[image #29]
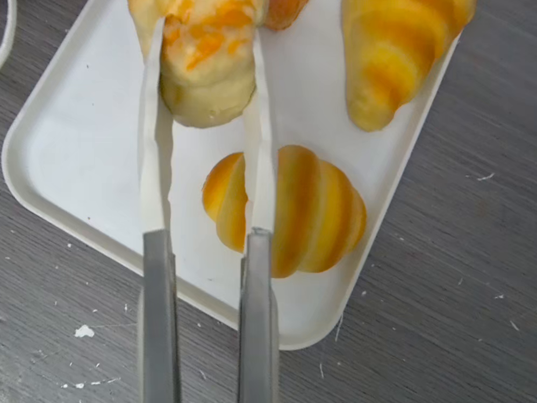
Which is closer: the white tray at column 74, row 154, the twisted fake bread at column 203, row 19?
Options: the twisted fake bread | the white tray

the twisted fake bread

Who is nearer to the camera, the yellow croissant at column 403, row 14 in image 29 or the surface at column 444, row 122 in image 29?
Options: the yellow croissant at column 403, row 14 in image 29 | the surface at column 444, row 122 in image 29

the yellow croissant at column 403, row 14 in image 29

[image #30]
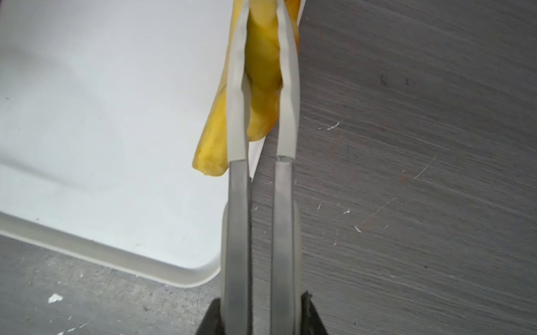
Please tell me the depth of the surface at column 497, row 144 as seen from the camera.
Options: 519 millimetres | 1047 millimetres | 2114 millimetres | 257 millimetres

257 millimetres

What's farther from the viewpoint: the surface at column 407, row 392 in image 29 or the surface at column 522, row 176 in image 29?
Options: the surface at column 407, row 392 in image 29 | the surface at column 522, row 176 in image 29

the surface at column 522, row 176 in image 29

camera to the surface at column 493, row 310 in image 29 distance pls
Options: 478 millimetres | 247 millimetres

247 millimetres

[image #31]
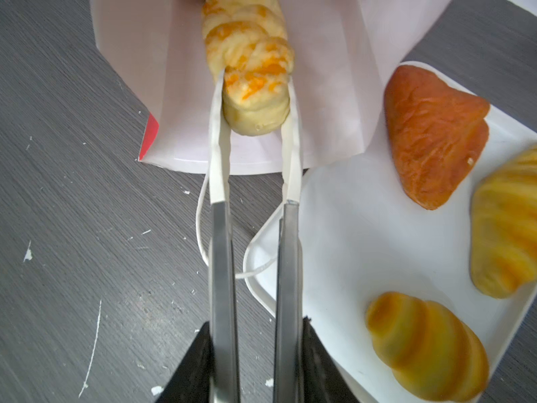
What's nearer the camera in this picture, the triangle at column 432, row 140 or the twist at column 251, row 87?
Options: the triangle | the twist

the twist

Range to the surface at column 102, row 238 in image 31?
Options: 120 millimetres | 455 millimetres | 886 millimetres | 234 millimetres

234 millimetres

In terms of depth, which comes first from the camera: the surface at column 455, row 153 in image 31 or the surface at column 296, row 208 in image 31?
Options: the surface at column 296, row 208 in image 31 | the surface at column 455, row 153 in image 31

the surface at column 296, row 208 in image 31

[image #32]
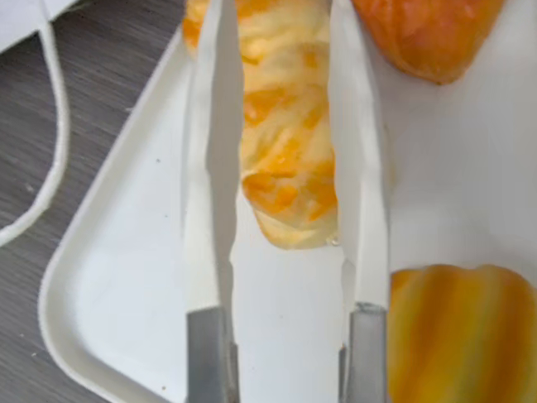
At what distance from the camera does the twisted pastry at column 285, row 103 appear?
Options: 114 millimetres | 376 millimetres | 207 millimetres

207 millimetres

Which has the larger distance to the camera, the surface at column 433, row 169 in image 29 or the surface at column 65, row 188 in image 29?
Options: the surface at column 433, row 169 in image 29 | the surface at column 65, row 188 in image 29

the surface at column 433, row 169 in image 29

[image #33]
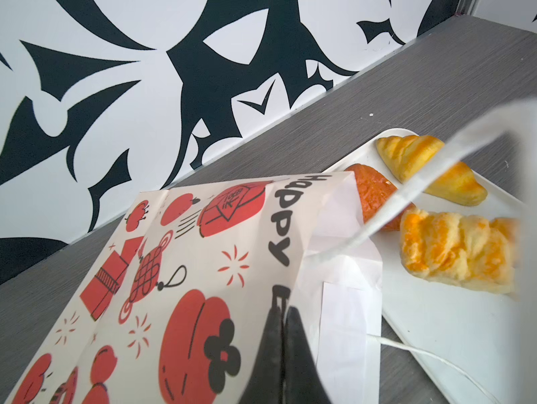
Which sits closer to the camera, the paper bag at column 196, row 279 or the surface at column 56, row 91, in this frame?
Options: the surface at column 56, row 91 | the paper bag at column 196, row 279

the paper bag at column 196, row 279

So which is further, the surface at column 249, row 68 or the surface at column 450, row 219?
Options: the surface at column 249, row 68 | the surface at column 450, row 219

the surface at column 249, row 68

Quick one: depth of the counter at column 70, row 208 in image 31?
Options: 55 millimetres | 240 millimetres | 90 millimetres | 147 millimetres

240 millimetres

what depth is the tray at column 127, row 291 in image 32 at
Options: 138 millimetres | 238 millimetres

238 millimetres

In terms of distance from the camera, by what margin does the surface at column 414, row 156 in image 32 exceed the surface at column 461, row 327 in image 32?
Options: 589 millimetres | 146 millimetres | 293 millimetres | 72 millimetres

72 millimetres

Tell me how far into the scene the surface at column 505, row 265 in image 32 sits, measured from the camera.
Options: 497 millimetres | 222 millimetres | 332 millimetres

222 millimetres

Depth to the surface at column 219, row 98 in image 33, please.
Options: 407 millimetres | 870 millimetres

407 millimetres

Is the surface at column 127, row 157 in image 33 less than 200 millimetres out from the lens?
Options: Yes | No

No

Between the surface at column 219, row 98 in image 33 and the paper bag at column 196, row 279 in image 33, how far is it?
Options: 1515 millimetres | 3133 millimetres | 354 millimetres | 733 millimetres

354 millimetres

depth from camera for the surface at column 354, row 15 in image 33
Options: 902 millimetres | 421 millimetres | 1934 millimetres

421 millimetres

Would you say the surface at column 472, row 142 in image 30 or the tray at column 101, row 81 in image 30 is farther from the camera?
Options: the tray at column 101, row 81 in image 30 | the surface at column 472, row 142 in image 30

the surface at column 472, row 142 in image 30

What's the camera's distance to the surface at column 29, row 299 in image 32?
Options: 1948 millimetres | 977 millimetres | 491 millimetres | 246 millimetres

246 millimetres

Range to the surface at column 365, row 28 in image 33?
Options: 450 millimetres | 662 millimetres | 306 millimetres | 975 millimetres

450 millimetres

